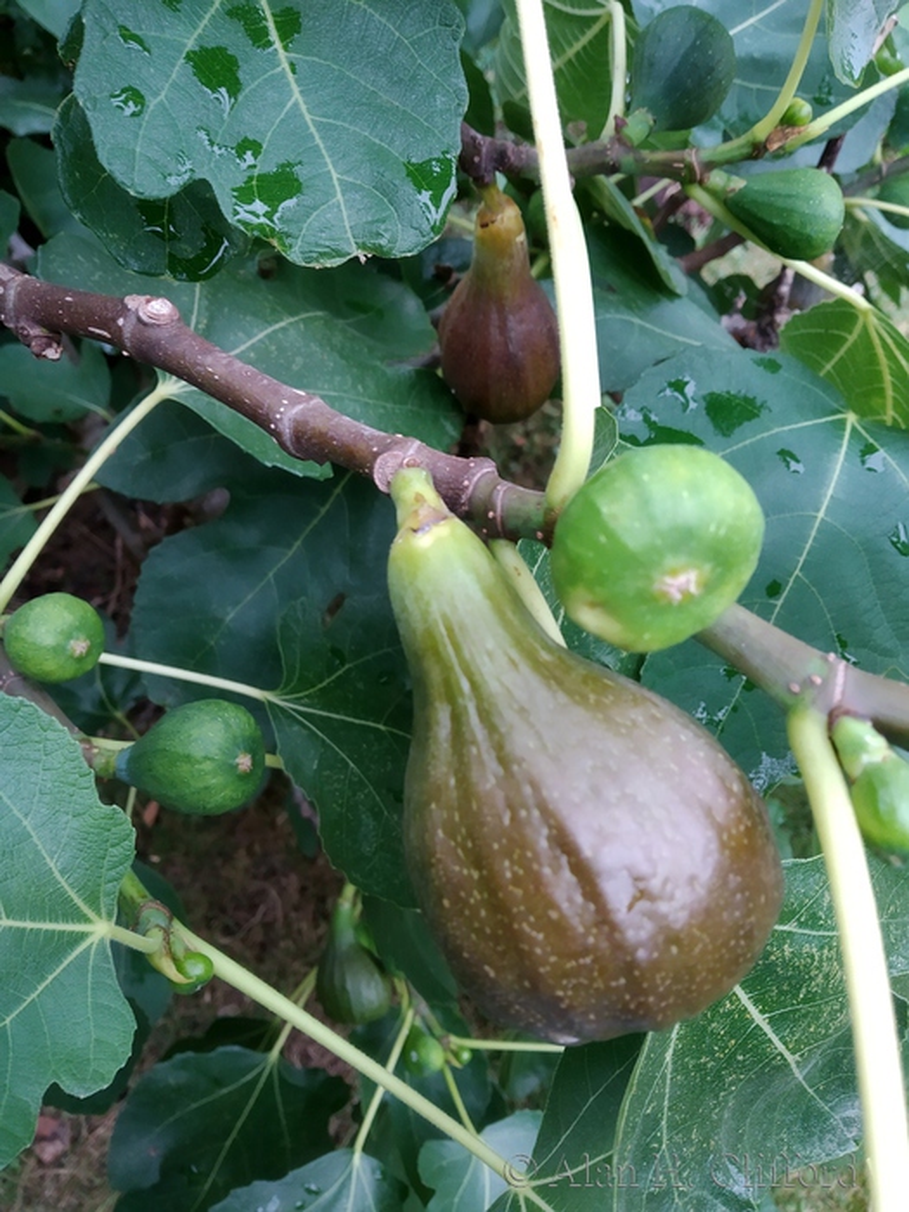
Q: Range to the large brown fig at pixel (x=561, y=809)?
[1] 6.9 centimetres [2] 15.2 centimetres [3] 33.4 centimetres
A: [2]
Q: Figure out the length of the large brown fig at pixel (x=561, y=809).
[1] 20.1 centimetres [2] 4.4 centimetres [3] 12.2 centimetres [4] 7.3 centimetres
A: [4]
